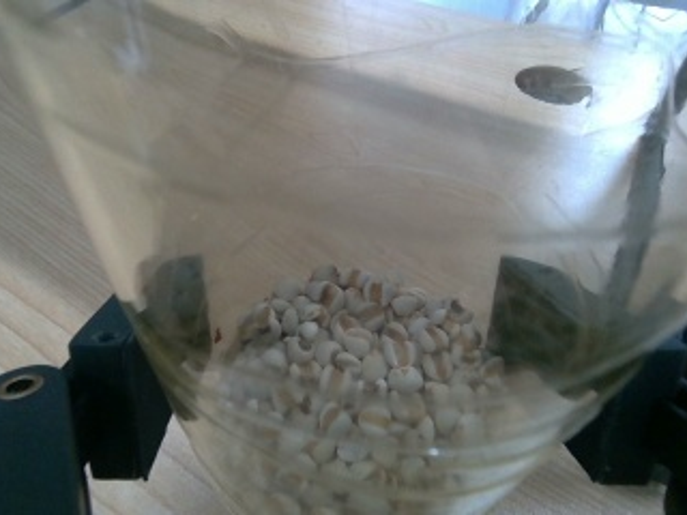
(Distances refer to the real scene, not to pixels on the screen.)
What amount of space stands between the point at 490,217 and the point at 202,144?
0.148 metres

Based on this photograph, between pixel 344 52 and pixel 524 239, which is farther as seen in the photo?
pixel 344 52

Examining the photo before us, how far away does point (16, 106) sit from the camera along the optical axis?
0.849ft

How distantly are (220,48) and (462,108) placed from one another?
0.559 ft

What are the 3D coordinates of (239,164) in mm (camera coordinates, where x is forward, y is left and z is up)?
(231, 52, 47)

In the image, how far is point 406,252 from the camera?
195mm

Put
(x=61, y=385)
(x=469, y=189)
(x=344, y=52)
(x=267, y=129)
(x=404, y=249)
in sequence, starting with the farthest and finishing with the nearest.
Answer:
(x=344, y=52) > (x=267, y=129) > (x=469, y=189) > (x=404, y=249) > (x=61, y=385)

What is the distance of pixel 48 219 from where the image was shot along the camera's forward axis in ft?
0.644

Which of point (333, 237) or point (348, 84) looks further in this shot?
point (348, 84)

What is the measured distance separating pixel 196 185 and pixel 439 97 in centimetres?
15.4

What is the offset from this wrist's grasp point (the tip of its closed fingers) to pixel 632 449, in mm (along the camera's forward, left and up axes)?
(-36, -46, -24)

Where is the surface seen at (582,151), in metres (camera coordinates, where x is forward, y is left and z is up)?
(0.251, -0.123, 0.055)

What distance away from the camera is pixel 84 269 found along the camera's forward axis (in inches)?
7.05

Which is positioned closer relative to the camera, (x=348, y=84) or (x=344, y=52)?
(x=348, y=84)

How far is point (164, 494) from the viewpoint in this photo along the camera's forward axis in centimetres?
12.6

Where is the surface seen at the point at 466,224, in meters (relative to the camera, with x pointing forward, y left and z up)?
(0.209, -0.053, 0.015)

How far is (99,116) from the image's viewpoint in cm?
25.4

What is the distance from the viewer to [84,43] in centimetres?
31.6

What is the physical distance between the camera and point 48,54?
0.991 ft

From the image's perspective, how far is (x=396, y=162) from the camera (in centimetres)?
23.9

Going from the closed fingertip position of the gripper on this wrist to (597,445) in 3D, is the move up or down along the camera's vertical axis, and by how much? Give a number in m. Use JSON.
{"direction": "down", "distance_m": 0.024}

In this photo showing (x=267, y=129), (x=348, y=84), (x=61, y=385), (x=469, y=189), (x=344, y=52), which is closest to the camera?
(x=61, y=385)

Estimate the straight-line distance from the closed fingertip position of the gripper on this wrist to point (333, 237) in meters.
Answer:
0.088

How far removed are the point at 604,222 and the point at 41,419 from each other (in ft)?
0.730

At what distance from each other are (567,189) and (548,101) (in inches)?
3.27

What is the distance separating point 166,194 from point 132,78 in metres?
0.121

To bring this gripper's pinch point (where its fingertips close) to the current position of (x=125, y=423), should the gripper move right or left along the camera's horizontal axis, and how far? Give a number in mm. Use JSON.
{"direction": "left", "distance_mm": 34}
